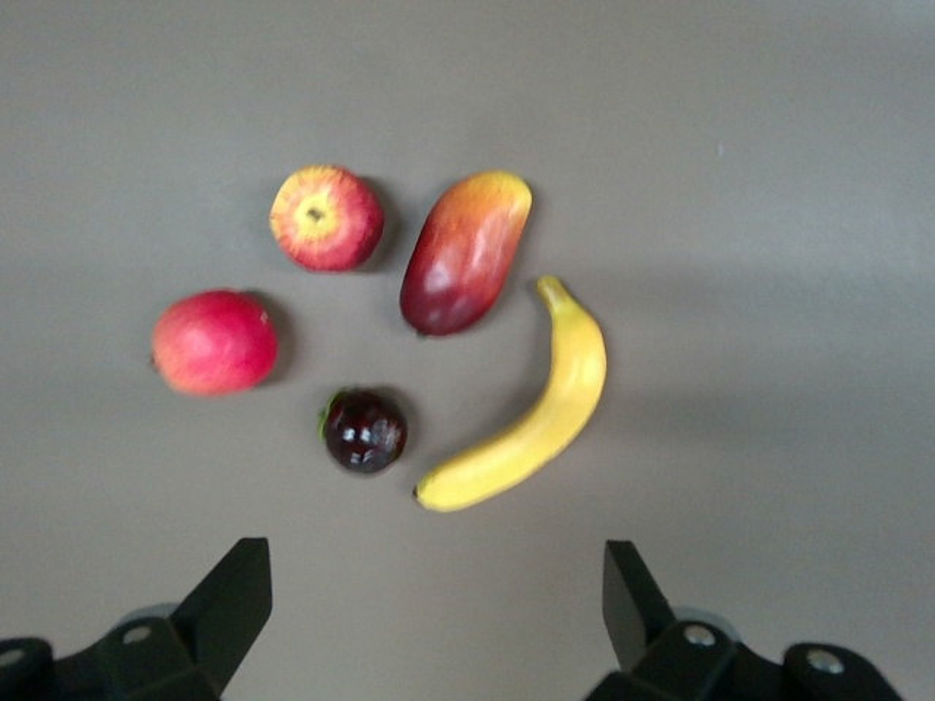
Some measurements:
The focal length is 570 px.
With x set to the pinkish-red fruit at <214, 342>'s center column, would img[:, x:] contain the red-yellow mango at <463, 251>'s center? -> yes
If horizontal pixel positions are counted from the image's right edge, is the apple at <326, 216>'s value larger or smaller than the gripper's? -> larger
Rotating the image by a half turn, which half holds the pinkish-red fruit at <214, 342>, left or right? -> right
After mirroring the image top-to-bottom, on which side of the gripper, left or right, would the apple at <326, 216> sit? -> left
Is it accurate to tell a viewer of this photo that the yellow banana at <532, 418> sits on the left side of the dark plum at <364, 430>? -> no
